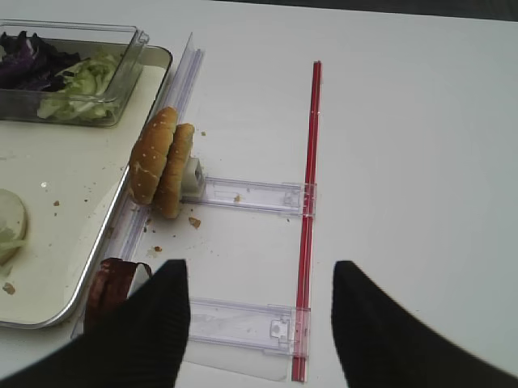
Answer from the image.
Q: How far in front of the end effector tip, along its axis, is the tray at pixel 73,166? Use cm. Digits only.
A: 30.5
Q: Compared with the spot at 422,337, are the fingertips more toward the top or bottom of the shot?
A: Top
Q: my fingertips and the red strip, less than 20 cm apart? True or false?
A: False
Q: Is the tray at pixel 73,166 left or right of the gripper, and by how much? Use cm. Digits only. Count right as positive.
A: -19.9
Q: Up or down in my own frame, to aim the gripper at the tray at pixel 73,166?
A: down
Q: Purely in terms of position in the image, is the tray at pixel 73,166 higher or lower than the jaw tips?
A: Higher
